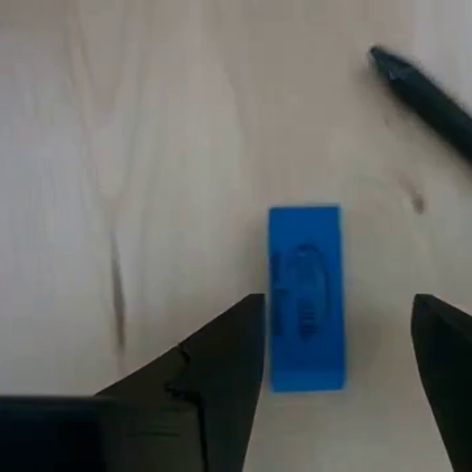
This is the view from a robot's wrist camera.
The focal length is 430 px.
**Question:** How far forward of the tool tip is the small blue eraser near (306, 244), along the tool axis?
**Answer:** Still 0.4 inches.

